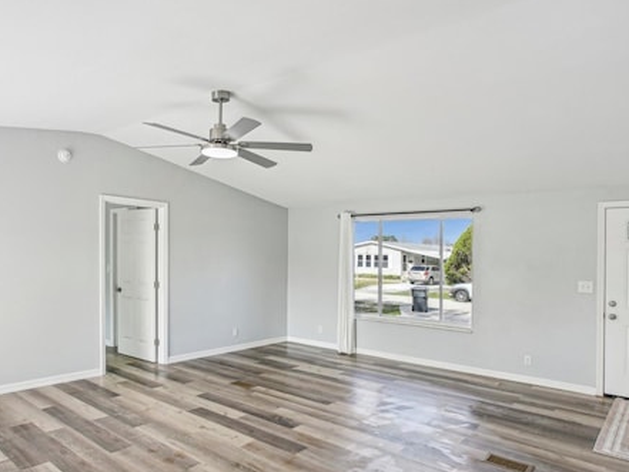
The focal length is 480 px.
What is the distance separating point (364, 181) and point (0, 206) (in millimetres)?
4201

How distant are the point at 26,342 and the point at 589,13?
18.3ft

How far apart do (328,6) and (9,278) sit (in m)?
4.26

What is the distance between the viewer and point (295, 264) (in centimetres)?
812

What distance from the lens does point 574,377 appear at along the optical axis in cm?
562

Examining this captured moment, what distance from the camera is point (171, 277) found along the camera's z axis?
6394mm

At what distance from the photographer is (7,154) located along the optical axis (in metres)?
4.82

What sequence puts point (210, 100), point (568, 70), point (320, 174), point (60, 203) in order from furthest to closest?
point (320, 174), point (60, 203), point (210, 100), point (568, 70)

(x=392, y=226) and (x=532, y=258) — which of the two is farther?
(x=392, y=226)

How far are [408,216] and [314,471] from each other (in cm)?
420

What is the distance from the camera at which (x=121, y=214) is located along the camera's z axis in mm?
6836

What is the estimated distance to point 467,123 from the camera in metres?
4.43

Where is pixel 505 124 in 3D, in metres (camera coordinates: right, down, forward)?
(1.61, -0.94, 4.38)

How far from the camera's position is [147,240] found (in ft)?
21.1

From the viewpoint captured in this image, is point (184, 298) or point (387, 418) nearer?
point (387, 418)

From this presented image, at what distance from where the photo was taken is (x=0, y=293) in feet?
15.5

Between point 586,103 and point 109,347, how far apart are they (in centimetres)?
677

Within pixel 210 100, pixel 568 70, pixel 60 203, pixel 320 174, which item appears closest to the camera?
pixel 568 70

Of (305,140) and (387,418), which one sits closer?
(387,418)

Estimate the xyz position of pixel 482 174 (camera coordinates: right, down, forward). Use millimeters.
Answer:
(1812, -658, 5551)

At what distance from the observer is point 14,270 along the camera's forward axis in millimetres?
4844

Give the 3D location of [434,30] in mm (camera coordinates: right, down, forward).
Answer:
(718, -1249, 3128)

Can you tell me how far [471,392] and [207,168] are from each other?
14.1 ft
